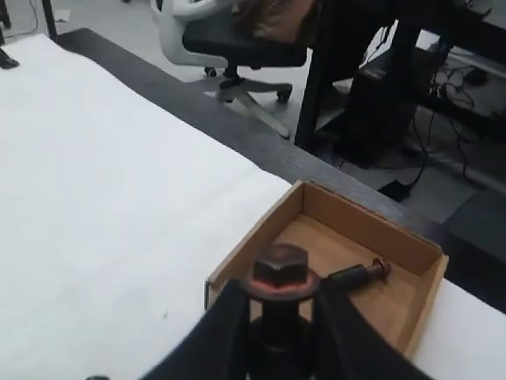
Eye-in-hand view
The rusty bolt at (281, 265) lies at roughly 10 centimetres from the camera.
